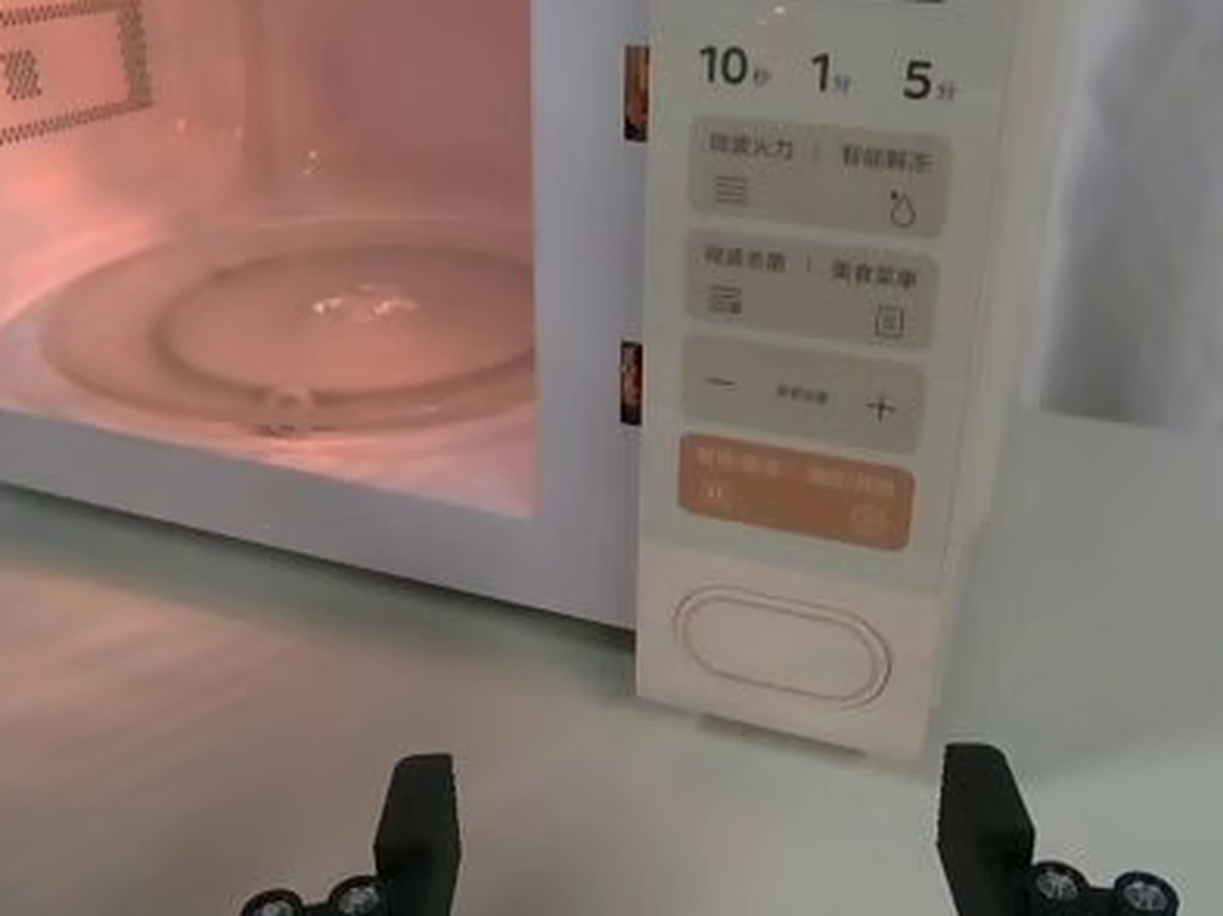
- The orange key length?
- The actual length of the orange key is close to 5.8 cm.
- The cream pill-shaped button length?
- The actual length of the cream pill-shaped button is close to 5.9 cm.
